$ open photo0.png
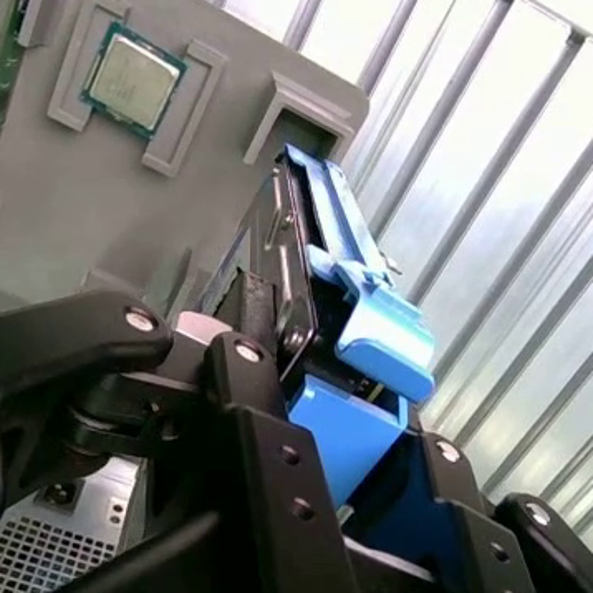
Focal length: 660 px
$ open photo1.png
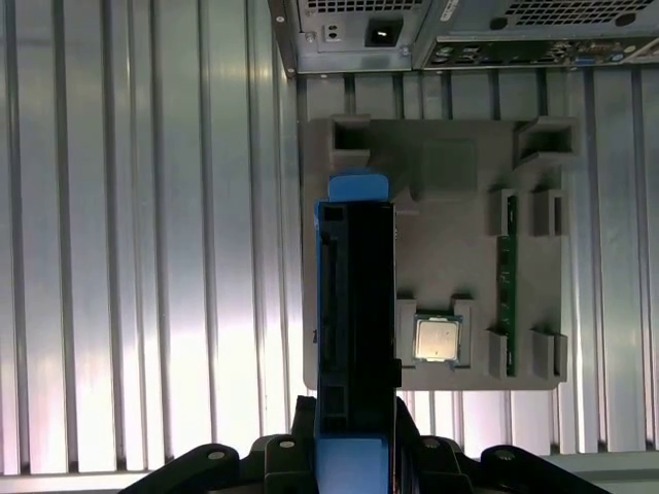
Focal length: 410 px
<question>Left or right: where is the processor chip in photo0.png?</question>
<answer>left</answer>
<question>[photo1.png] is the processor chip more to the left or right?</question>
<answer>right</answer>
